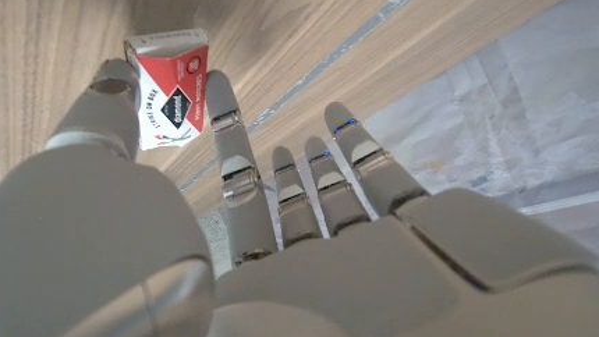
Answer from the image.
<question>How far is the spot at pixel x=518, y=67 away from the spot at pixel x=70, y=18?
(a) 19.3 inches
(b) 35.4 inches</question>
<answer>a</answer>
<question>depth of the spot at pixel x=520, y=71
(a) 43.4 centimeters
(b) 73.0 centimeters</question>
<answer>a</answer>
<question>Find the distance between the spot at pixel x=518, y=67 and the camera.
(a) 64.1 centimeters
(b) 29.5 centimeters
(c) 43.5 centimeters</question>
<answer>c</answer>
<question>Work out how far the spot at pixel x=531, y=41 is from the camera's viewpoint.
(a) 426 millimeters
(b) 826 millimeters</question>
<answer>a</answer>
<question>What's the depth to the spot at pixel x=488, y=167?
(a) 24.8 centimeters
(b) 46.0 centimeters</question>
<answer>b</answer>
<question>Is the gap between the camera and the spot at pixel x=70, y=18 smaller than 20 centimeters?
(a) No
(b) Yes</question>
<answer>b</answer>
